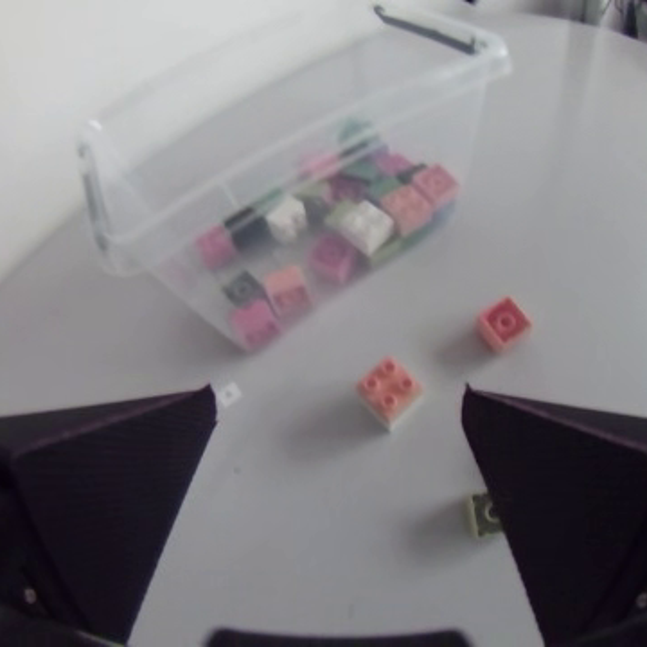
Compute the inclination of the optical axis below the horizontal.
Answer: Approx. 60 degrees
